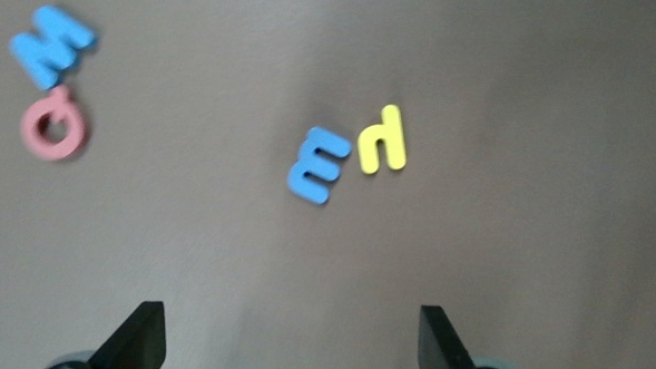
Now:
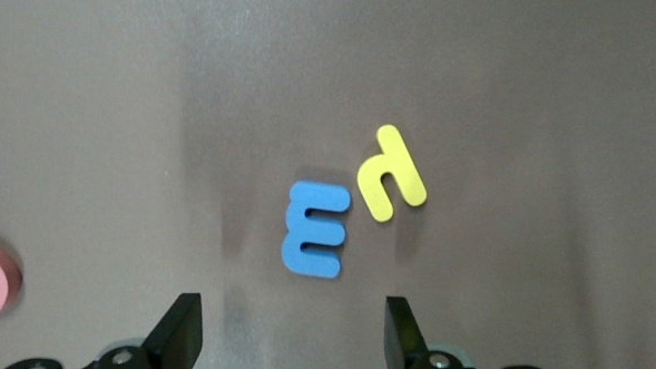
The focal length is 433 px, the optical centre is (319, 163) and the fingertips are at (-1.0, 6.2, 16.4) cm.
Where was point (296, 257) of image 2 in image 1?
[298, 180]
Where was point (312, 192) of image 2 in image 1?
[324, 137]
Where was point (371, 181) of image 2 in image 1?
[368, 142]
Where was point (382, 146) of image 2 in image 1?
[383, 119]
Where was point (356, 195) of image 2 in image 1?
[355, 149]
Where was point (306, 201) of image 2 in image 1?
[318, 142]
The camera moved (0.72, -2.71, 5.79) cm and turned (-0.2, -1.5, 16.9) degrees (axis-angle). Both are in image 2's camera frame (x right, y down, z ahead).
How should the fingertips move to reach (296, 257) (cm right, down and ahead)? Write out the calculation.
Match in image 1: (298, 180)
Lens distortion: small
With the camera's turn undone = (298, 180) rotated by (0.2, 1.5, -16.9) degrees = (315, 182)
Shift in y = 182 - 257 = -75 px
Pixels from centre = 182 - 163 = 19 px
Depth = (focal length * move down - pixels from centre * move ahead) / shift = (433 * (-2.71) - 19 * 5.79) / (-75) = (-1173.43 - 110.01) / (-75) = -1283.44 / (-75) = 17.1 cm
Right of the camera = (x - centre x) * depth / focal length = (296 - 319) * 17.1 / 433 = -0.9 cm
Down from the camera = (y - centre y) * depth / focal length = (257 - 163) * 17.1 / 433 = 3.7 cm
From the fingertips = (right, down, depth) - fingertips = (-0.9, 3.7, 17.1) - (-1.0, 6.2, 16.4) = (0.1, -2.5, 0.7) cm
Between the fingers? no
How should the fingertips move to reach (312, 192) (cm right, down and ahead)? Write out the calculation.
Match in image 1: (324, 137)
Lens distortion: small
With the camera's turn undone = (324, 137) rotated by (0.2, 1.5, -16.9) degrees = (327, 134)
Shift in y = 134 - 192 = -58 px
Pixels from centre = 134 - 163 = -29 px
Depth = (focal length * move down - pixels from centre * move ahead) / shift = (433 * (-2.71) - (-29) * 5.79) / (-58) = (-1173.43 - (-167.91)) / (-58) = -1005.52 / (-58) = 17.3 cm
Right of the camera = (x - centre x) * depth / focal length = (312 - 319) * 17.3 / 433 = -0.3 cm
Down from the camera = (y - centre y) * depth / focal length = (192 - 163) * 17.3 / 433 = 1.2 cm
From the fingertips = (right, down, depth) - fingertips = (-0.3, 1.2, 17.3) - (-1.0, 6.2, 16.4) = (0.7, -5.0, 0.9) cm
Between the fingers? no
